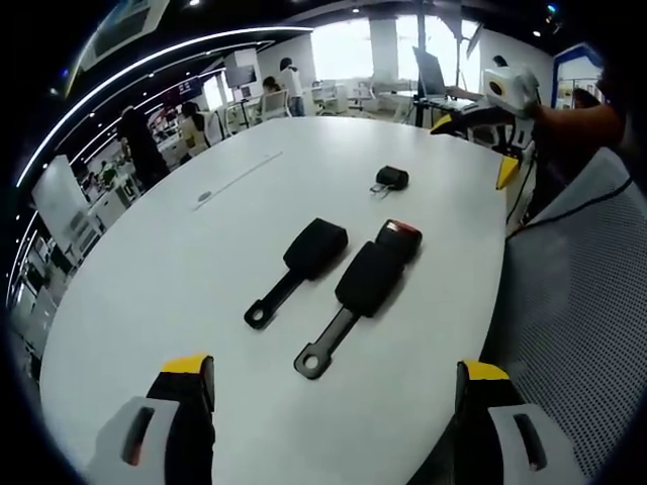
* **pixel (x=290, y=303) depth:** 23.0 cm
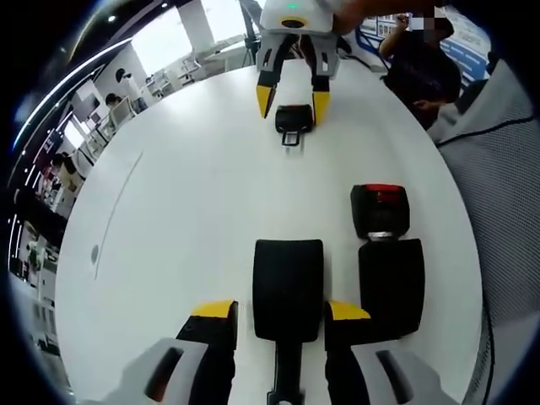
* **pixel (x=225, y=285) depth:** 14.8 cm
